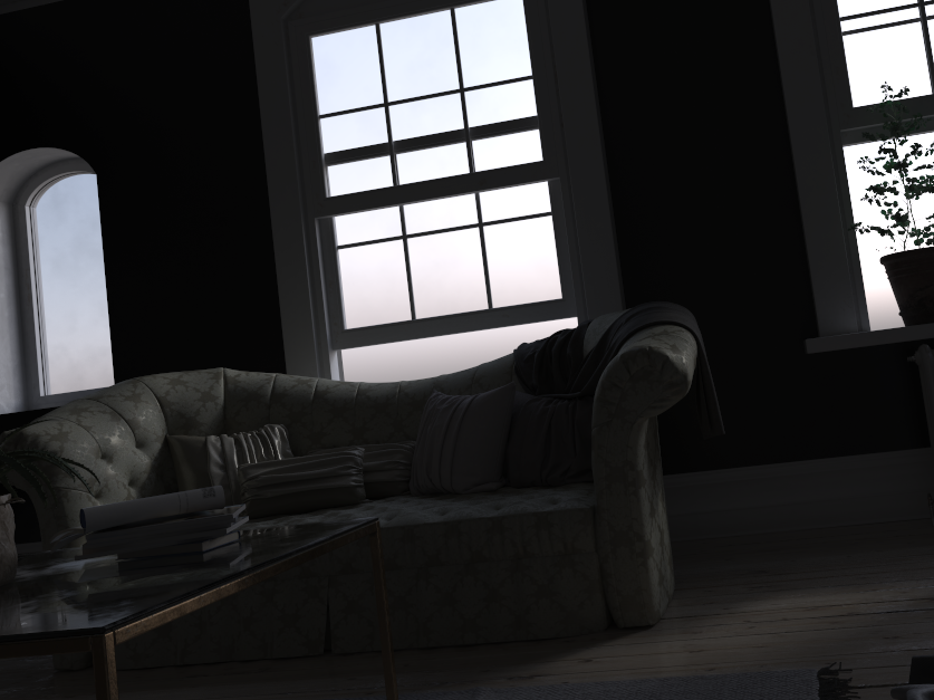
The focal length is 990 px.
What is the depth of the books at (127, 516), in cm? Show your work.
Edges: (48, 543), (226, 497)
Actual span ≈ 44.2 cm
Apparent span = √((226 - 48)² + (543 - 497)²) = 184 px
Depth = focal length · actual span / apparent span = 990 · 44.2 / 184 = 237.8 cm
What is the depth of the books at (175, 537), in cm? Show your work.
Edges: (82, 545), (247, 522)
Actual span ≈ 40.3 cm
Apparent span = √((247 - 82)² + (545 - 522)²) = 167 px
Depth = focal length · actual span / apparent span = 990 · 40.3 / 167 = 238.9 cm
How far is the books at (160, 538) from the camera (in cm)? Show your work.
Edges: (83, 544), (234, 531)
Actual span ≈ 36.9 cm
Apparent span = √((234 - 83)² + (544 - 531)²) = 152 px
Depth = focal length · actual span / apparent span = 990 · 36.9 / 152 = 240.3 cm
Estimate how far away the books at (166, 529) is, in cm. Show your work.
Edges: (86, 539), (248, 521)
Actual span ≈ 39.1 cm
Apparent span = √((248 - 86)² + (539 - 521)²) = 163 px
Depth = focal length · actual span / apparent span = 990 · 39.1 / 163 = 237.5 cm
